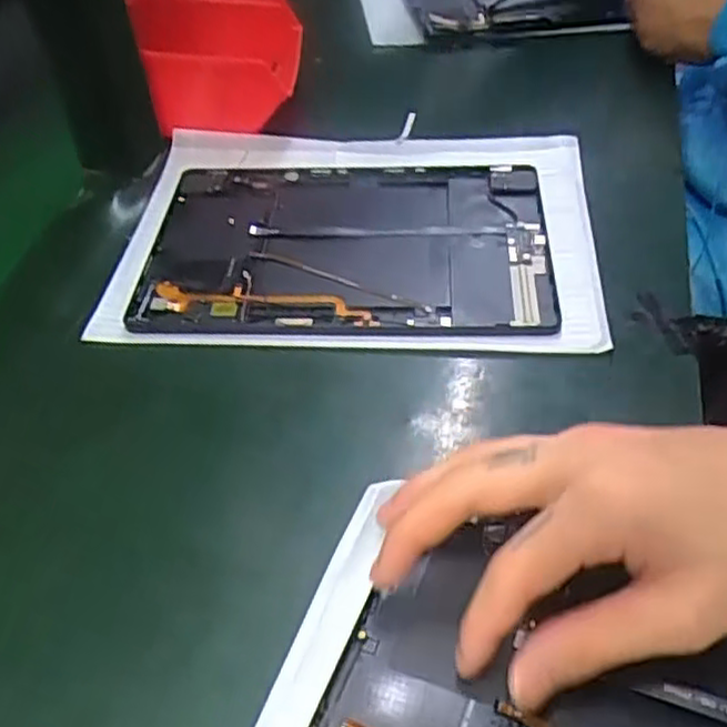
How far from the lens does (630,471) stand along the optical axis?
9.99 inches

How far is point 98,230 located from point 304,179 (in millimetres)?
137

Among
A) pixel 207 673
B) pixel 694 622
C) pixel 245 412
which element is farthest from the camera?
pixel 245 412

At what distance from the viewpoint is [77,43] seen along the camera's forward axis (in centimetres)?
47.0

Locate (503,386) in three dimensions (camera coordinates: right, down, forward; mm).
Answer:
(71, 12, 391)

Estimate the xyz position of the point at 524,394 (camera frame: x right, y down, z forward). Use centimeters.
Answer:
(8.0, 1.6, 38.8)

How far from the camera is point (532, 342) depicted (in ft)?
1.329

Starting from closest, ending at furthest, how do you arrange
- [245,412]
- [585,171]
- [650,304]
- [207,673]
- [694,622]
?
[694,622], [207,673], [245,412], [650,304], [585,171]

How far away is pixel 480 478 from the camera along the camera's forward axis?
0.281m

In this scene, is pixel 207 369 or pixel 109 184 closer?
pixel 207 369

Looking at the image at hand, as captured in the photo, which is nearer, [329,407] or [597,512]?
[597,512]

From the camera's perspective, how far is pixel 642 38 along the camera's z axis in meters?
0.618

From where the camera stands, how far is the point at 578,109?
0.641m

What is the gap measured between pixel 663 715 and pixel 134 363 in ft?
0.955

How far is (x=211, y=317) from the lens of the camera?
42.9cm

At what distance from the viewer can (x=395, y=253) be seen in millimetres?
461

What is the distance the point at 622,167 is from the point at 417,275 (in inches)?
7.59

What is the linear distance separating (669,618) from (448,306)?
0.216 meters

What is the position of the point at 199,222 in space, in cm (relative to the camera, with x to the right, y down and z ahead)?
(-10.2, -8.8, 48.5)

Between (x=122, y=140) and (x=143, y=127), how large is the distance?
18mm

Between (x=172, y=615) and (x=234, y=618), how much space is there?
0.082 feet

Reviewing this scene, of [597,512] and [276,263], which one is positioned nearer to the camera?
[597,512]

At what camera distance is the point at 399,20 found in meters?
0.678
